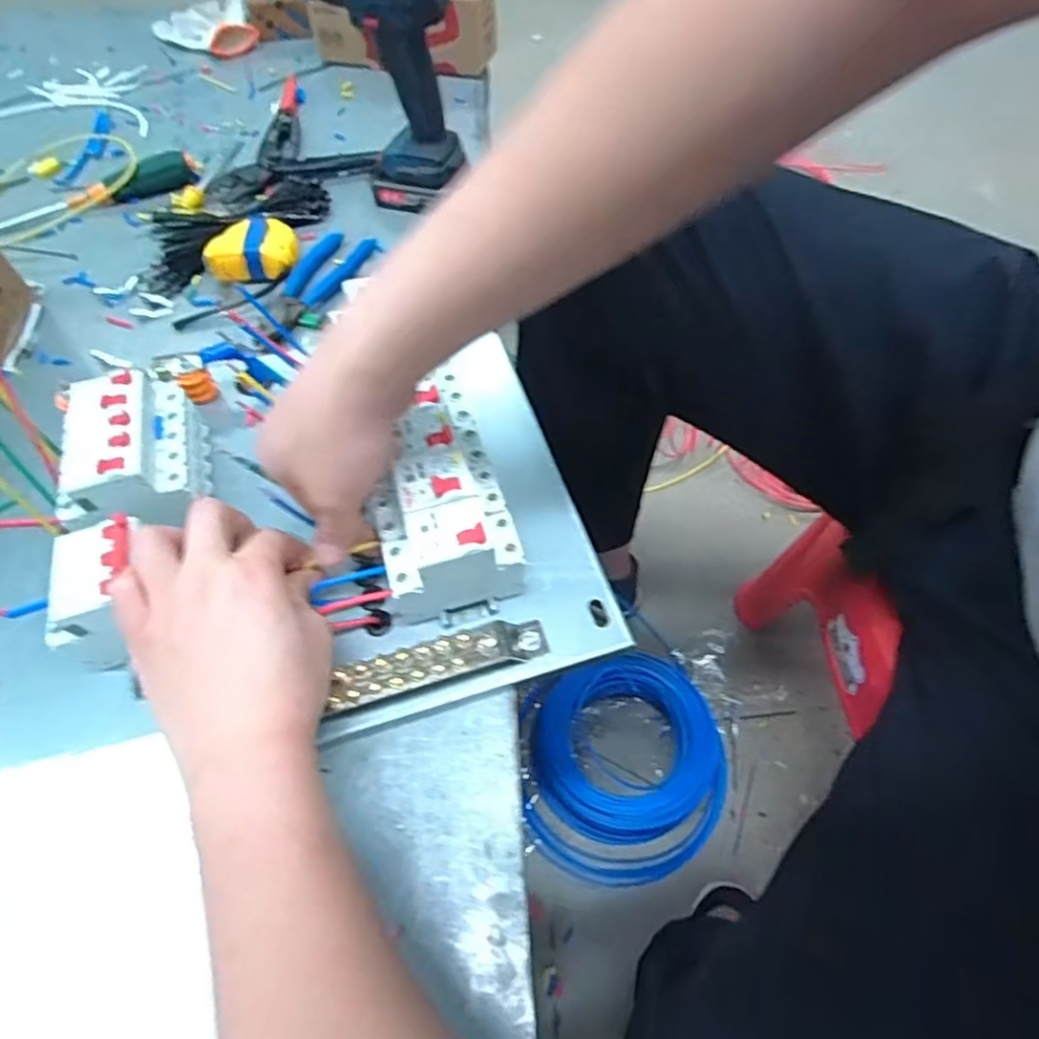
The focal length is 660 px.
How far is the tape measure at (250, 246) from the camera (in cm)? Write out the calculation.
Edges: (203, 250), (299, 250)
Actual span ≈ 9.2 cm
Apparent span = 299 - 203 = 96 px
Distance = focal length · actual span / apparent span = 660 · 9.2 / 96 = 63.2 cm
